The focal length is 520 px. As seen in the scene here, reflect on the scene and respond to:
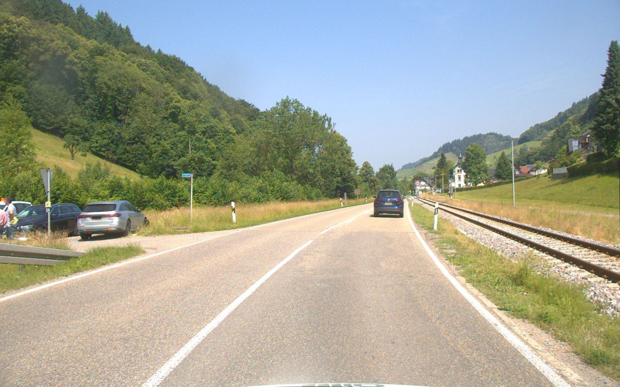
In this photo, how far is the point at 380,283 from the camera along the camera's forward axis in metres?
9.12

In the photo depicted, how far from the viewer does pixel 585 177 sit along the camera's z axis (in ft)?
261

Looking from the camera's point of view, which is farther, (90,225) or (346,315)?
(90,225)

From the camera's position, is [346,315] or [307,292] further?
[307,292]

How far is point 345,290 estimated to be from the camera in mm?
8541

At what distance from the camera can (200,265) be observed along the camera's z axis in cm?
1121

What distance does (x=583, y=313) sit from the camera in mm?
6659

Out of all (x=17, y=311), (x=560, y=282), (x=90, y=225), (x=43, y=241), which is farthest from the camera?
(x=90, y=225)

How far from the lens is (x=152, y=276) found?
9.83 metres

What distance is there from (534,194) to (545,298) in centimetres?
7355

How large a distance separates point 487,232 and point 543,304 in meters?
15.9

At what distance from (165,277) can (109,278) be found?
97 centimetres

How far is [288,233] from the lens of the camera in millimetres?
19716

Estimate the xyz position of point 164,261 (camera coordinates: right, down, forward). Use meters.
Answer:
(-3.45, 1.56, 11.98)

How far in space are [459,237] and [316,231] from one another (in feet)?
18.4

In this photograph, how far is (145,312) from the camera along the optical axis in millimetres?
6759

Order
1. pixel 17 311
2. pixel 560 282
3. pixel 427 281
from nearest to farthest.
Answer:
pixel 17 311 → pixel 560 282 → pixel 427 281

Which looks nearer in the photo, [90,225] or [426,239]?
[426,239]

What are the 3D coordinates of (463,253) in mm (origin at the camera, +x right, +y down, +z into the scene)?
(3768, 1539, 13259)

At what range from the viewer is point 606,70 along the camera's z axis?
76508 mm

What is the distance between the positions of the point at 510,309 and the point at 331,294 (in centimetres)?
267

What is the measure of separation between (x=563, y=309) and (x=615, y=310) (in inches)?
38.4

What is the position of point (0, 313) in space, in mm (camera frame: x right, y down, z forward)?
(-3967, 1480, 6582)
